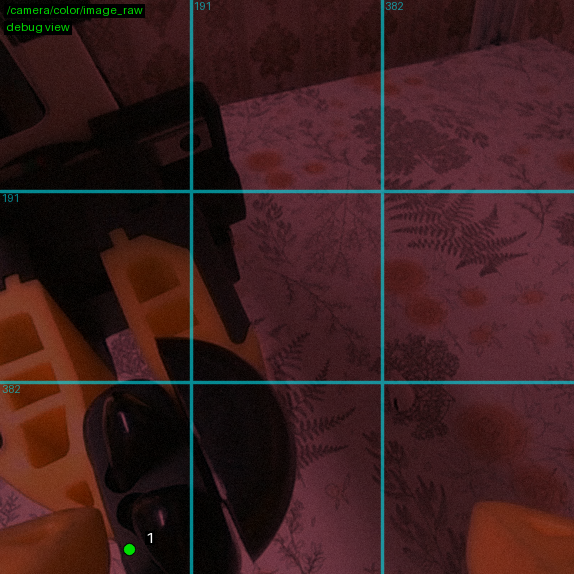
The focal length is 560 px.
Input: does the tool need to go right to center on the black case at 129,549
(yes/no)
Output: No
